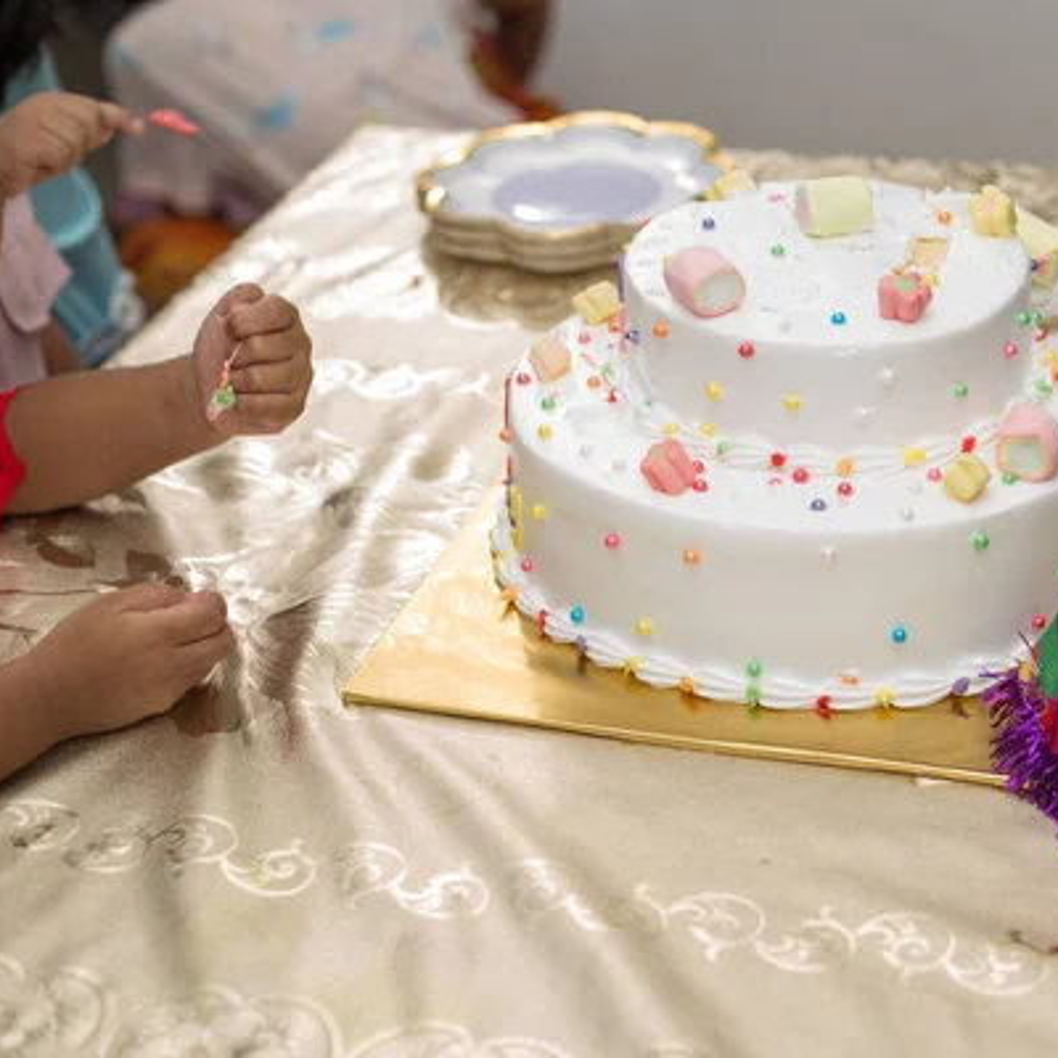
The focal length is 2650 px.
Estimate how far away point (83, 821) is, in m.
0.999
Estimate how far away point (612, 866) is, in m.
0.972
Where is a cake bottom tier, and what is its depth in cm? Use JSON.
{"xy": [794, 575], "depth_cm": 101.8}
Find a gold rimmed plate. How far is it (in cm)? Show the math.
Location: (564, 186)
Edges: (424, 212), (723, 157)
Size in pixels = √((723 − 424)² + (212 − 157)²) = 304 px
True size ≈ 16.5 cm
Distance = focal length × true size ÷ size in pixels = 2650 × 16.5 ÷ 304 = 143.8 cm
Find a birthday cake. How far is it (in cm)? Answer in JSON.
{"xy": [821, 448], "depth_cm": 103.2}
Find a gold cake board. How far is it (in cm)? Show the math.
Location: (614, 704)
Edges: (387, 636), (1001, 778)
Size in pixels = √((1001 − 387)² + (778 − 636)²) = 630 px
True size ≈ 25.1 cm
Distance = focal length × true size ÷ size in pixels = 2650 × 25.1 ÷ 630 = 105.6 cm
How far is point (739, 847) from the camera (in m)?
0.981
